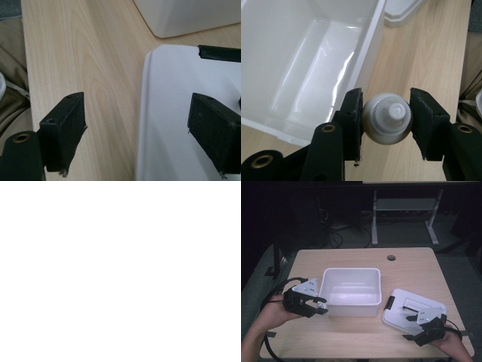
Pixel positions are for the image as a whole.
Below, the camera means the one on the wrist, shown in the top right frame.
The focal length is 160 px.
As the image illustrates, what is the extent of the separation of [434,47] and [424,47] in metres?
0.019

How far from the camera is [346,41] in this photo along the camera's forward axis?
32.9cm

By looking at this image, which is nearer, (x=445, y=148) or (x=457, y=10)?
(x=445, y=148)

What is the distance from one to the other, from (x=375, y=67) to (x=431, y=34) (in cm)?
13.1

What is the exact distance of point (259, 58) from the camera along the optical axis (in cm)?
26.3

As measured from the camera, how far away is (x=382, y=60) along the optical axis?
1.018ft

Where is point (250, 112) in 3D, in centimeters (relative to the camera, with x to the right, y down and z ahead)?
(-17.0, 3.4, 26.0)

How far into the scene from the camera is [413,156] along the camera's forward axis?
0.254 metres

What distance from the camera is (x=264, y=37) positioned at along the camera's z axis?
262mm

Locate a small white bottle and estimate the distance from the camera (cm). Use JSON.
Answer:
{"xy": [387, 119], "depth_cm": 8.3}

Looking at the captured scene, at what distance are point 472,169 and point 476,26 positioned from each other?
50.01 inches

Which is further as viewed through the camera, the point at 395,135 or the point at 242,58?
the point at 242,58

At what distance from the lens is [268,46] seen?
0.274 metres

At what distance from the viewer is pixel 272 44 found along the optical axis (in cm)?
28.1

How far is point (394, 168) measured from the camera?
0.830ft

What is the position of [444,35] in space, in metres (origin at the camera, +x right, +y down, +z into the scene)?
(0.163, -0.107, 0.310)

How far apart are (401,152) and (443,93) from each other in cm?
12.4

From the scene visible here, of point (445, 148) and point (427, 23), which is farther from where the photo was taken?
point (427, 23)
